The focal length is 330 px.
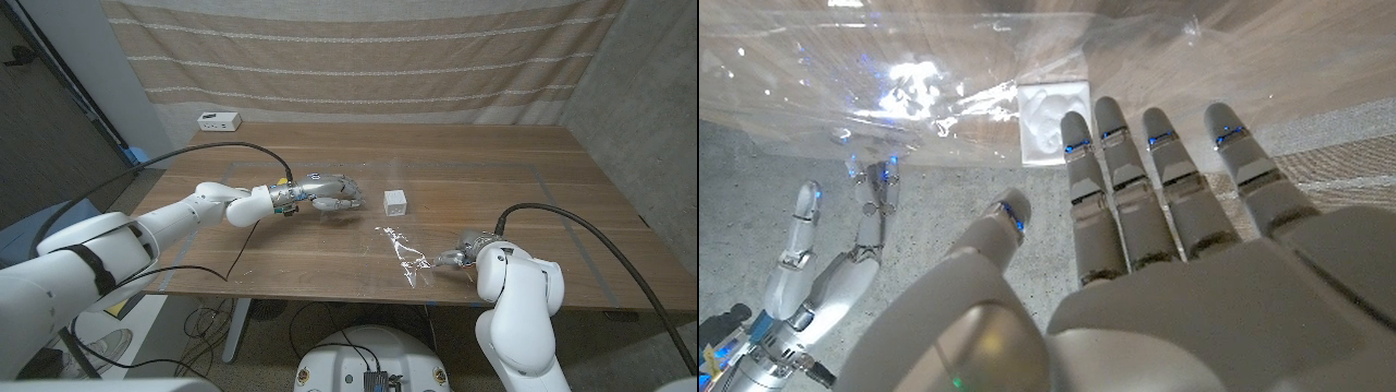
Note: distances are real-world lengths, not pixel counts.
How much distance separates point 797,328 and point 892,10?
1.059 ft

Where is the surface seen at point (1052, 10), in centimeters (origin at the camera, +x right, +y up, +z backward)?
(0.2, 7.2, -14.0)

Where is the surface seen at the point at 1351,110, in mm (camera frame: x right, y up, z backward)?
(428, 111, -469)

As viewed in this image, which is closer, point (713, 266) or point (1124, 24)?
point (1124, 24)

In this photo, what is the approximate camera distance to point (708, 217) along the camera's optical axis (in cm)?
88.1

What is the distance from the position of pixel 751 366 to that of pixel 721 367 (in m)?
0.03

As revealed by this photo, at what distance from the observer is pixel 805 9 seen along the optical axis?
0.12m

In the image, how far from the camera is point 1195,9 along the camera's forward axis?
0.490ft

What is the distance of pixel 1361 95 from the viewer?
1.305 feet

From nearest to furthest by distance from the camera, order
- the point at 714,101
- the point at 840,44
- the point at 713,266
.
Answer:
the point at 840,44
the point at 714,101
the point at 713,266

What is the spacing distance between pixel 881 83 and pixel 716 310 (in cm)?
108.7

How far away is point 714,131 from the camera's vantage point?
88.5 cm

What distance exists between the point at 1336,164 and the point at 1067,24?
0.54m

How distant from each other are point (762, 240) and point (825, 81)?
0.97 metres

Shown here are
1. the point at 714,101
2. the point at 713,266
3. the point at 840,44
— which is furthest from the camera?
the point at 713,266

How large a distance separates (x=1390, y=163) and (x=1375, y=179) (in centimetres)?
2.7

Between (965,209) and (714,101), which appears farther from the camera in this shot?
(965,209)

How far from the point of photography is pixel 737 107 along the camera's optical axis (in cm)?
22.1

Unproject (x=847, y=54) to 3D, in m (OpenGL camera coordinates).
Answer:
(-0.100, 0.065, -0.163)

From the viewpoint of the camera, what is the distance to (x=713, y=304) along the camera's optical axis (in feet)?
2.92

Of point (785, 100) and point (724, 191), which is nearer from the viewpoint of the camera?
point (785, 100)

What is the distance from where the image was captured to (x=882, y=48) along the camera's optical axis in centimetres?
16.0

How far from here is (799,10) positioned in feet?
0.41
